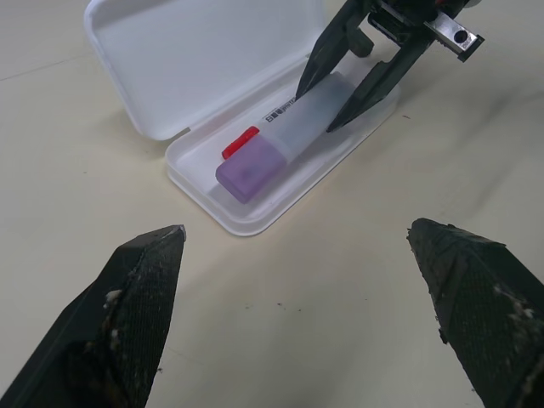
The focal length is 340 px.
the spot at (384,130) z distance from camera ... 282 mm
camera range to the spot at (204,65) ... 241 mm
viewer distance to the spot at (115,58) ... 199 mm
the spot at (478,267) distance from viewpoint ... 71 mm
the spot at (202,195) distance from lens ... 225 mm
